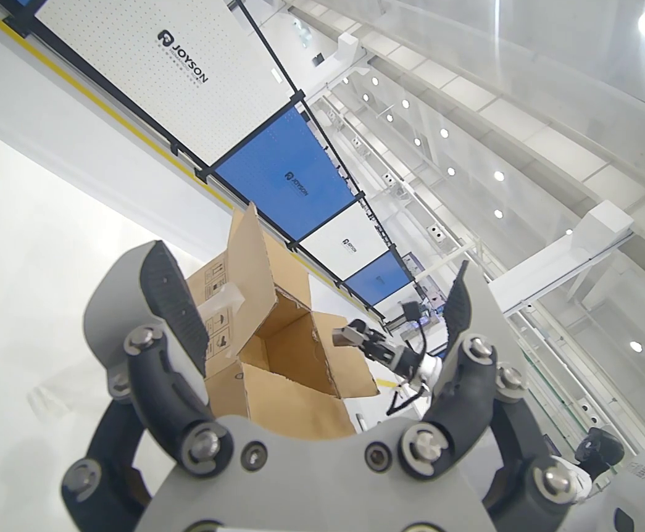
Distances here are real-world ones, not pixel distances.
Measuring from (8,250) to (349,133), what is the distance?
999.6 centimetres

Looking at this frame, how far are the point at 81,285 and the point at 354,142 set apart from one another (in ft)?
32.076

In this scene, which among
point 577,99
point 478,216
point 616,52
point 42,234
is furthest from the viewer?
point 478,216

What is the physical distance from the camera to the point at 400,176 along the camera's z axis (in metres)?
9.397

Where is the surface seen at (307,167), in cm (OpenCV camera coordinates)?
(-15.4, -101.4, 298.0)

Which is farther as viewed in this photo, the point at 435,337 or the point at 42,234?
the point at 435,337

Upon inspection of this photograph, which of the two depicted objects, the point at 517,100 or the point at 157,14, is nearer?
the point at 157,14

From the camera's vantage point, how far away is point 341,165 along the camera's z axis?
3.138 metres

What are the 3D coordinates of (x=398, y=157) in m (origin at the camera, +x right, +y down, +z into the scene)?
(2.557, -3.661, 9.739)

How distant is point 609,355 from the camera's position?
7.763m

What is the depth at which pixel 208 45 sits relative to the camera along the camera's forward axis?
1.902 metres

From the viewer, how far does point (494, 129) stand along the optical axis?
8088 mm

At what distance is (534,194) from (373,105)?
5765 mm

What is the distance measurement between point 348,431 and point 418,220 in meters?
9.219

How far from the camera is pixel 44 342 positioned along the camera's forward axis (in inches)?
13.80

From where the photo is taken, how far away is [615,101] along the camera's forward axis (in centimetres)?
588.2

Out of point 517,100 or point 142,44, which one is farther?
point 517,100

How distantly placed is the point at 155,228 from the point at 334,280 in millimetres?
3410

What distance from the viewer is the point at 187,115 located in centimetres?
218.1

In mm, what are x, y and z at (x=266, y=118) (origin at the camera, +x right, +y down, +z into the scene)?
(-477, -1270, 2451)

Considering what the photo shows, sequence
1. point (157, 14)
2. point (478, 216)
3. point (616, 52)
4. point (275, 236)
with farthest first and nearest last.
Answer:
point (478, 216) → point (616, 52) → point (275, 236) → point (157, 14)

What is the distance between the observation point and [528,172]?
7.883 m

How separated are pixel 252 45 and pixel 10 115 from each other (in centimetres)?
154.2
